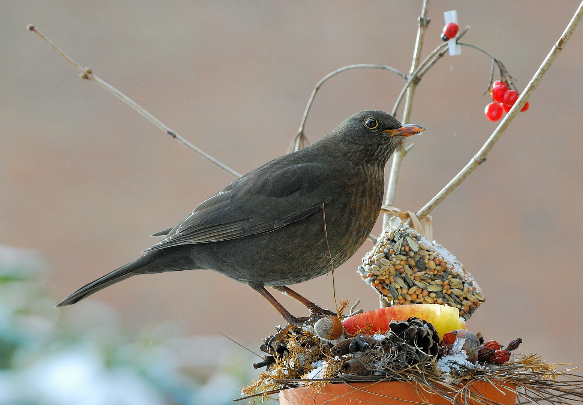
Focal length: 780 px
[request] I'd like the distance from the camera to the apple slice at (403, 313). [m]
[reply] Approximately 0.452 metres.
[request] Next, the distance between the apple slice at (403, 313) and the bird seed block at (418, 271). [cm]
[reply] Approximately 4.2 centimetres.
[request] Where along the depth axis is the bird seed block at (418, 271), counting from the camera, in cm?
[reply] Approximately 48.5 centimetres.
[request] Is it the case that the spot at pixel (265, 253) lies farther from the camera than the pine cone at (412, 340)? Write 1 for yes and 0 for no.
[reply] 1
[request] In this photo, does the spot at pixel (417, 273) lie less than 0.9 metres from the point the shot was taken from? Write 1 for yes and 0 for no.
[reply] 1
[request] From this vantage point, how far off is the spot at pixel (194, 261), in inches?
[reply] Approximately 21.1 inches.
